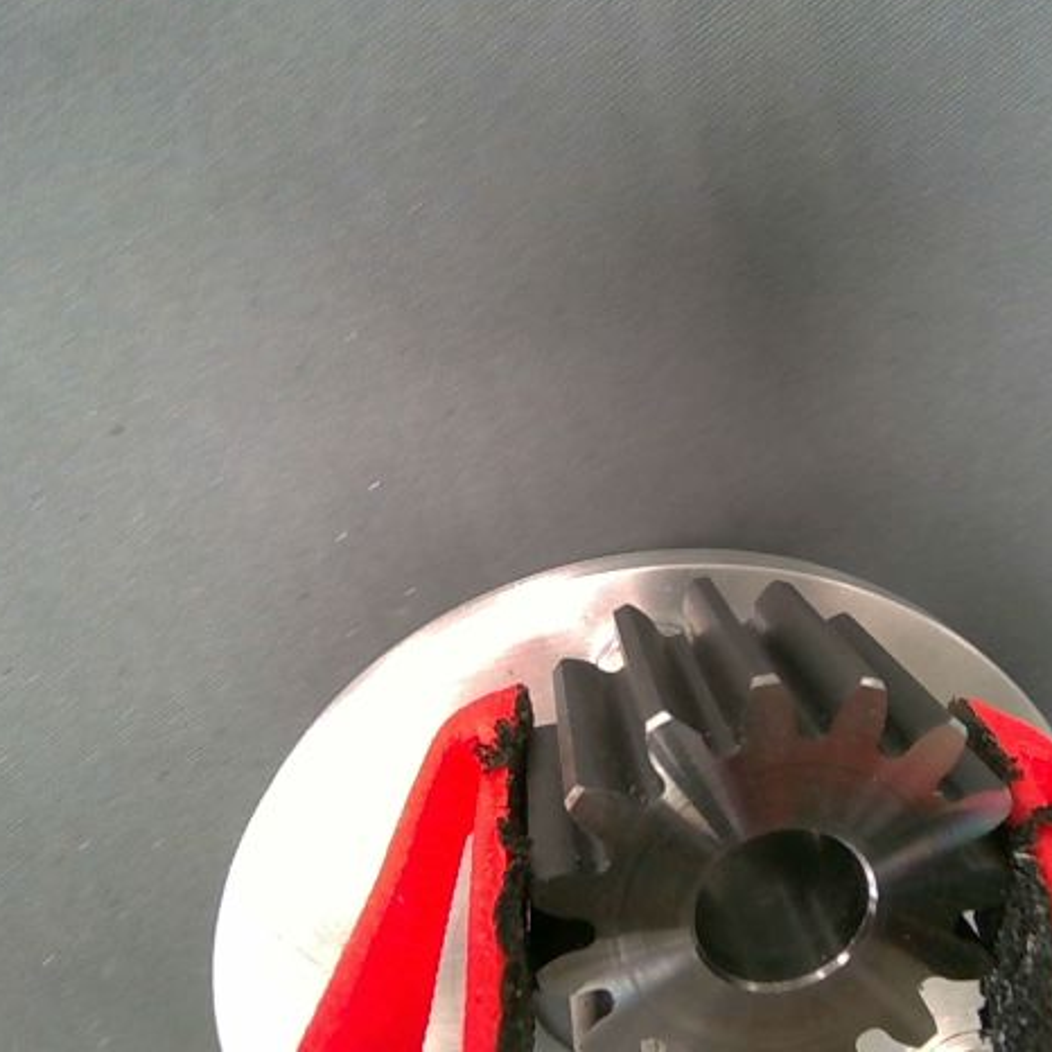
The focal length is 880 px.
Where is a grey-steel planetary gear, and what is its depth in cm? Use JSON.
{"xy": [761, 813], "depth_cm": 7.3}
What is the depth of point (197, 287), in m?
0.099
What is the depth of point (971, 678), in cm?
11.4
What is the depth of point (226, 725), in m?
0.115
